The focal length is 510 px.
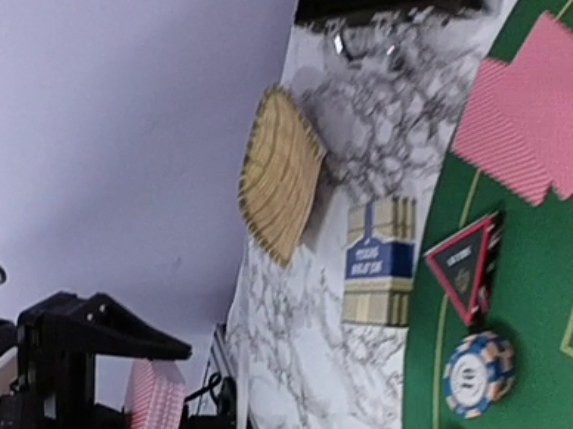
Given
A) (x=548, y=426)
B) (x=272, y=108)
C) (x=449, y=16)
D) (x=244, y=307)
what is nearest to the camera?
(x=548, y=426)

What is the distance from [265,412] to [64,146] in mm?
430

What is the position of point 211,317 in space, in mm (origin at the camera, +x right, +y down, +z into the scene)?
(-118, 165, 798)

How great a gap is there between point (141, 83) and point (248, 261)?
28.0 cm

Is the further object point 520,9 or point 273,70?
point 273,70

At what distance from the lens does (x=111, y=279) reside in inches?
28.51

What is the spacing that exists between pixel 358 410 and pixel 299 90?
371 mm

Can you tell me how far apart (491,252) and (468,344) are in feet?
0.169

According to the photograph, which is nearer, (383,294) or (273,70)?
(383,294)

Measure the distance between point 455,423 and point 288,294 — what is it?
0.963ft

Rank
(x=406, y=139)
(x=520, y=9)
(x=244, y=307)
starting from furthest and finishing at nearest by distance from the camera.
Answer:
(x=244, y=307) > (x=406, y=139) > (x=520, y=9)

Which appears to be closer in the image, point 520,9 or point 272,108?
point 520,9

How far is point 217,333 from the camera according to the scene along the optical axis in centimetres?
79.2

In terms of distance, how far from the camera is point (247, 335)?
0.647 metres

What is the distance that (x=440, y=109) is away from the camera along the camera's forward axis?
336 millimetres

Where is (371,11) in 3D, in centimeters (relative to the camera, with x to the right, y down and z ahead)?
(6.9, -15.9, 37.5)

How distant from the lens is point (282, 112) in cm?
58.3

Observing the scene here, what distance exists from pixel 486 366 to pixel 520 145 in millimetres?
119

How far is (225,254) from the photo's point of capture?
2.514ft

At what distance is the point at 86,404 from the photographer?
0.321 meters

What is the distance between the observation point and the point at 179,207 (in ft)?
2.356

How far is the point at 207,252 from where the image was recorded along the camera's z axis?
0.756 metres

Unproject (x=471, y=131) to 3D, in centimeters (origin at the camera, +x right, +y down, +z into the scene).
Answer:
(11.5, -5.1, 29.9)
